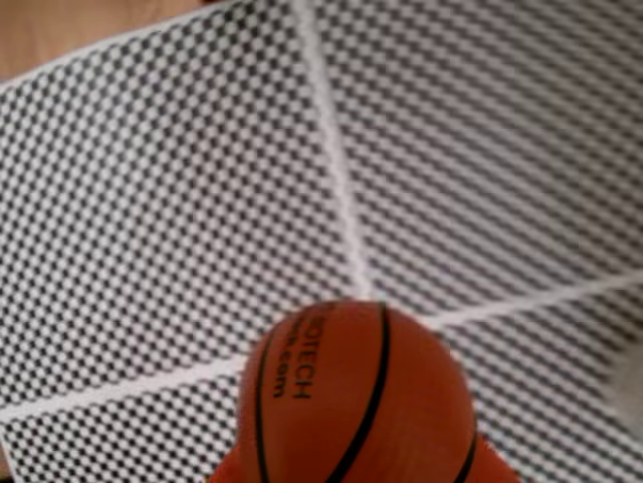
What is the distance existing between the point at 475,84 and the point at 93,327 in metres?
0.29

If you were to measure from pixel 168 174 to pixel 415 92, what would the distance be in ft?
0.53

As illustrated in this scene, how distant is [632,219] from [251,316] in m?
0.24

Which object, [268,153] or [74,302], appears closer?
[268,153]

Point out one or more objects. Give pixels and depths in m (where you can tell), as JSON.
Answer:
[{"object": "bare wooden strip", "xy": [70, 30], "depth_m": 0.226}, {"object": "orange-brown basketball", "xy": [357, 403]}]

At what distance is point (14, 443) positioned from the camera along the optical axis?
0.856 feet

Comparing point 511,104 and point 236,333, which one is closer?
point 511,104

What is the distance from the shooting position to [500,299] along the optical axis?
215 millimetres

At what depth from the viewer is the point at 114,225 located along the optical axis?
9.23 inches

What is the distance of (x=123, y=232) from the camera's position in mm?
235

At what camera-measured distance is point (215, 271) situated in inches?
9.12

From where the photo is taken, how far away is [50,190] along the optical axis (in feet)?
0.77

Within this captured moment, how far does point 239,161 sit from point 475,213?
0.15m

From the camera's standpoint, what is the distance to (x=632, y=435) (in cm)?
21.5

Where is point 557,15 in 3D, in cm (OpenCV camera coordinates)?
(13.4, -13.1, 19.4)

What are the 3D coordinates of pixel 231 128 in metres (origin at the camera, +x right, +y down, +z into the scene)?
(-0.055, -0.074, 0.220)

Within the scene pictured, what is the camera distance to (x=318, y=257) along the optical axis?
0.734 feet
